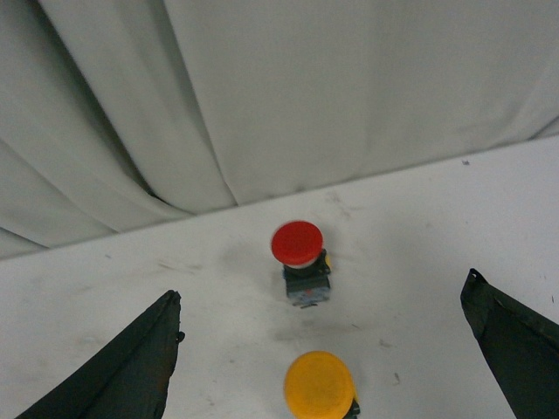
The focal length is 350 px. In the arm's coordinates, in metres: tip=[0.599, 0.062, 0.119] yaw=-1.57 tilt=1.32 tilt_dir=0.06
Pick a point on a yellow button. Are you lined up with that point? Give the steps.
Yellow button: at (320, 382)
Going straight down, the gripper lands at: (338, 407)
Offset right in the picture ≈ -0.009 m
Offset up in the picture ≈ 0.012 m
Picture right, in the arm's axes = (cos(yaw), sin(yaw)) = (cos(-1.57), sin(-1.57)) = (0.001, -1.000)
Picture up, in the arm's axes = (-sin(yaw), cos(yaw)) = (1.000, 0.001)
Move = offset right × picture right + offset up × picture up = -0.009 × (0.001, -1.000) + 0.012 × (1.000, 0.001) = (0.012, 0.009) m
Target = tip + move = (0.599, 0.062) + (0.012, 0.009) = (0.611, 0.071) m
Length of the move = √(0.012² + 0.009²) = 0.015 m
Lined up (within 0.02 m)? 0.015 < 0.02, so yes
